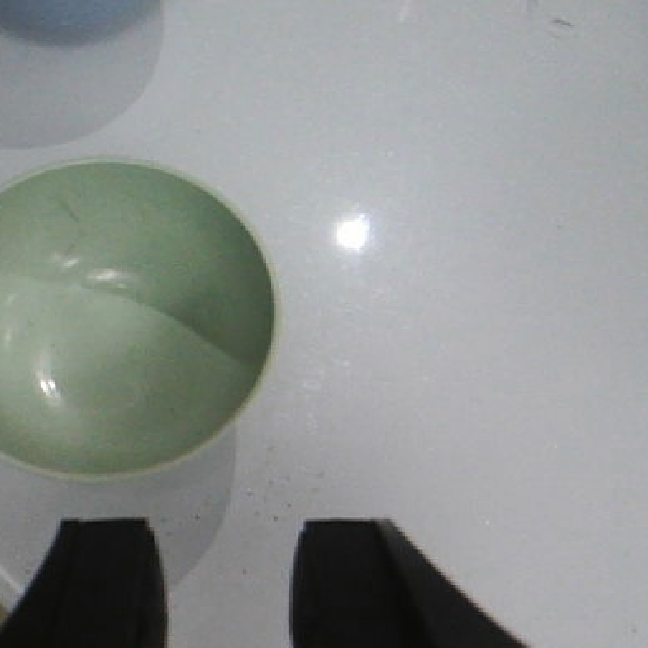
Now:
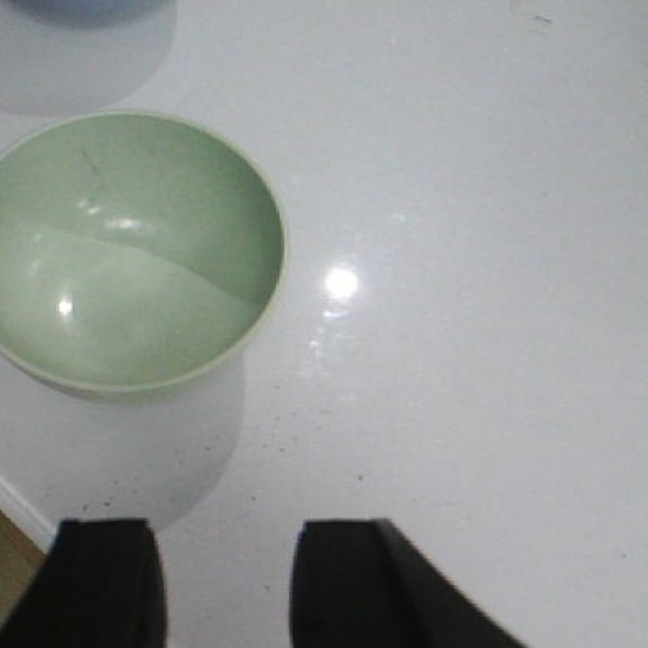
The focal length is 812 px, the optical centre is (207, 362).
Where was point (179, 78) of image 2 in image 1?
[166, 98]
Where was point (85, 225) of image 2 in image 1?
[64, 276]
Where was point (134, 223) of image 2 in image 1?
[117, 274]
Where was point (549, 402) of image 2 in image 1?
[559, 461]
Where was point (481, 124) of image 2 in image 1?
[491, 146]
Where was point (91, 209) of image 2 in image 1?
[70, 260]
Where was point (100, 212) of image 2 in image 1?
[79, 263]
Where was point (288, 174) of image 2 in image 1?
[283, 206]
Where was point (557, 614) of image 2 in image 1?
out of view
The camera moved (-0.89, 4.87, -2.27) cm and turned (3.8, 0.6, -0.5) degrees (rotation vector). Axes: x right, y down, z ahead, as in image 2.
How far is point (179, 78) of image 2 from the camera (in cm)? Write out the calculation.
In image 1: (166, 98)
Lens distortion: small
Without the rotation = (166, 98) rotated by (-3.8, -0.6, 0.5) degrees = (160, 156)
Disparity in y = 156 - 78 = 78 px
Pixels from centre = 156 - 362 = -206 px
Depth = (focal length * move down - pixels from centre * move ahead) / disparity = (812 * 4.87 - (-206) * (-2.27)) / 78 = (3954.44 - 467.62) / 78 = 3486.82 / 78 = 44.7 cm
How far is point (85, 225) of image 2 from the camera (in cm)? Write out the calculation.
In image 1: (64, 276)
Lens distortion: small
Without the rotation = (64, 276) rotated by (-3.8, -0.6, 0.5) degrees = (56, 329)
Disparity in y = 329 - 225 = 104 px
Pixels from centre = 329 - 362 = -33 px
Depth = (focal length * move down - pixels from centre * move ahead) / disparity = (812 * 4.87 - (-33) * (-2.27)) / 104 = (3954.44 - 74.91) / 104 = 3879.53 / 104 = 37.3 cm
